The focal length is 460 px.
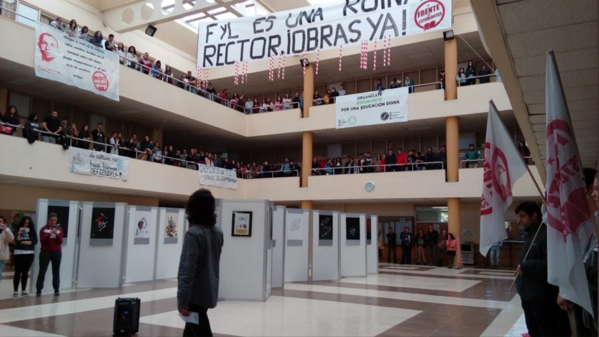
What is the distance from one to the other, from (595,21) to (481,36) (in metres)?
1.10

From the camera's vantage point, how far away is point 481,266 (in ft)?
75.1

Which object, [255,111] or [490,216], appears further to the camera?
[255,111]

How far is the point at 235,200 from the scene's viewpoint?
10844 millimetres

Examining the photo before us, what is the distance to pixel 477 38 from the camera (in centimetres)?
2344

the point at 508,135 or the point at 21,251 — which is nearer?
the point at 508,135

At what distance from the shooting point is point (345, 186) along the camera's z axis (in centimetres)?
2475

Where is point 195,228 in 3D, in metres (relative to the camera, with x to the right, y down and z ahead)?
(-0.91, 0.53, 4.05)

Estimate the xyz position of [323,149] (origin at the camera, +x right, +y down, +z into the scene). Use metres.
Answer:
(1.59, -1.29, 31.16)

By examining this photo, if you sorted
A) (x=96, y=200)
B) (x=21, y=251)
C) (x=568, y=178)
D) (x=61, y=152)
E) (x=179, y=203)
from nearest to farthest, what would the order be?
(x=568, y=178)
(x=21, y=251)
(x=61, y=152)
(x=96, y=200)
(x=179, y=203)

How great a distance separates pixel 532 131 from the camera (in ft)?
24.9

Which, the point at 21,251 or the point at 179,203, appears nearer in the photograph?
the point at 21,251

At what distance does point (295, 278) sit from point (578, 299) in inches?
452

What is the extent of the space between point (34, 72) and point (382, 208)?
1871 cm

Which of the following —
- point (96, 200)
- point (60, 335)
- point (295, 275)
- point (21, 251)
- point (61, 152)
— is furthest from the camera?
point (96, 200)

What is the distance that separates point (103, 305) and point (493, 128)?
26.9 ft

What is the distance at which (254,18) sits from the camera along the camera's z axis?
1888cm

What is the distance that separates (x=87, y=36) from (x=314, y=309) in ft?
50.0

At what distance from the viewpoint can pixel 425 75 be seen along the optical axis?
2802 centimetres

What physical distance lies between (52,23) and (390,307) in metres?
16.4

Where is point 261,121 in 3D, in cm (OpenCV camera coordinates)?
(-230, -283, 2792)

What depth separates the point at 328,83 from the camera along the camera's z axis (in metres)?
31.1

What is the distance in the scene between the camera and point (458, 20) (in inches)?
907
